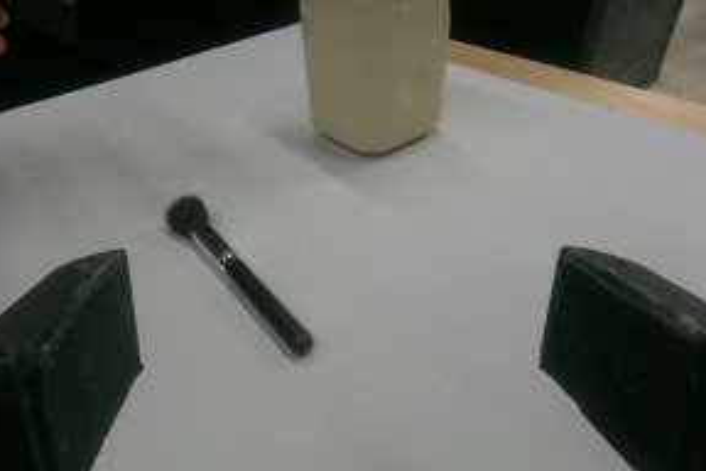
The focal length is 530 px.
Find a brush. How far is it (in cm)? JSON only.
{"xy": [268, 307], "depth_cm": 26.8}
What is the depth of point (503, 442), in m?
0.21
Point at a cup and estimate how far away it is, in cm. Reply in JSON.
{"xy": [378, 65], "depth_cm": 34.1}
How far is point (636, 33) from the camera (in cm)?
161.4
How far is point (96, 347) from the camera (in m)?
0.09
